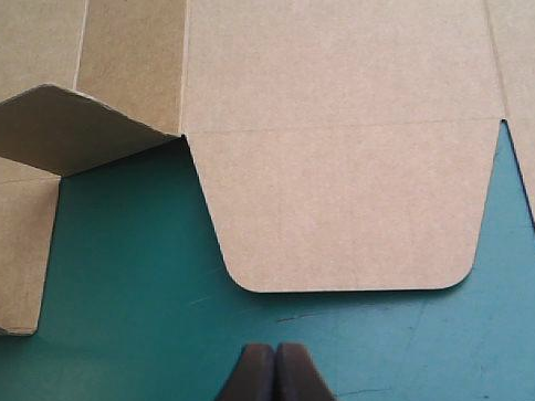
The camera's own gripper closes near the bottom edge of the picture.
1. How far forward, along the gripper's axis, is the cut brown cardboard box at x=338, y=122 from the tips of the jaws? (Unit: centimeters) Round it. Say it as you would aloud.
twenty-three centimetres
2. Need the left-right offset of the cut brown cardboard box at x=338, y=122 wrt the fingertips. (Unit: centimeters) Round it. Say it as you would aloud.
right: four centimetres
3. In the picture from the camera on the wrist, what's the up/down difference between the cut brown cardboard box at x=338, y=122 and the gripper's direction line? (Unit: centimeters) Round it. Say it as you would aloud.
up: two centimetres
